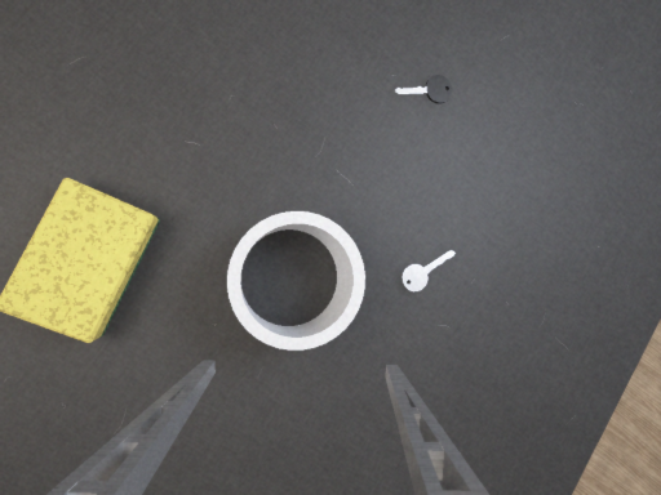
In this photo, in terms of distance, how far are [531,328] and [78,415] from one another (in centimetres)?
36.8

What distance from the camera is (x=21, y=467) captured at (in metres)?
0.264

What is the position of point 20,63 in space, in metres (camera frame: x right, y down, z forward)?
(-0.216, -0.128, 0.273)

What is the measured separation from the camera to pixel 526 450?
0.349 meters

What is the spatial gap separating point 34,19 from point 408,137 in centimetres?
28.9

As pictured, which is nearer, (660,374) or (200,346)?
(200,346)

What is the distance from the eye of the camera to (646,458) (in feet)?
3.994

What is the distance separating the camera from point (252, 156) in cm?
30.6

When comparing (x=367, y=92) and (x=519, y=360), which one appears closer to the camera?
(x=367, y=92)

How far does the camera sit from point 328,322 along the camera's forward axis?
0.275 m

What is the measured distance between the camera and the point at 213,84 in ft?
0.990

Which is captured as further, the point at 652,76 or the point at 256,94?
the point at 652,76

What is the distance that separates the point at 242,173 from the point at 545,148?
0.910 feet

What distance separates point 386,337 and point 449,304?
6.3 cm

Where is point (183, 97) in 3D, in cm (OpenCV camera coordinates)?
(-11.0, -11.3, 29.6)

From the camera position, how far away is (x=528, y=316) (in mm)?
355

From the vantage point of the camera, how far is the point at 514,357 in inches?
13.77
